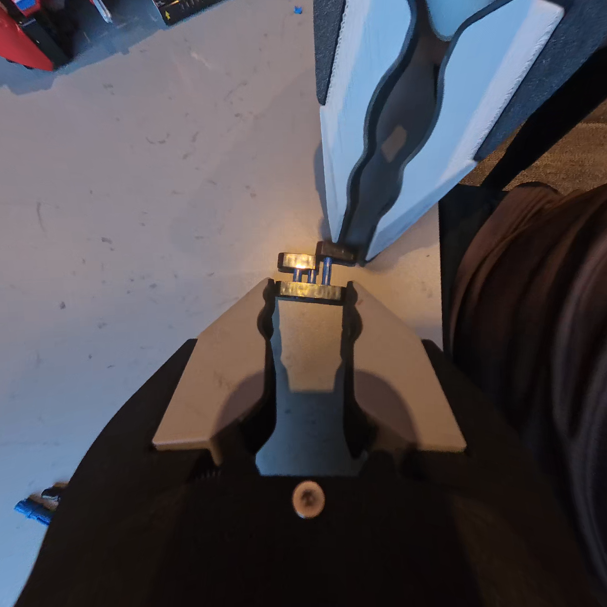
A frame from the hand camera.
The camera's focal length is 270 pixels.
In camera coordinates, the red model at (18, 29) has a depth of 15.3 cm.
The real-world distance between the long black beam at (309, 292) and point (600, 70) is approximately 30.9 cm.
Relative to the camera, the long black beam at (309, 292) sits at a depth of 14.7 cm.
Seen from the camera, the shorter black beam at (298, 262) lies at a depth of 15.1 cm.
The vector from the red model at (18, 29) to the shorter black beam at (298, 262) has a length of 19.1 cm.
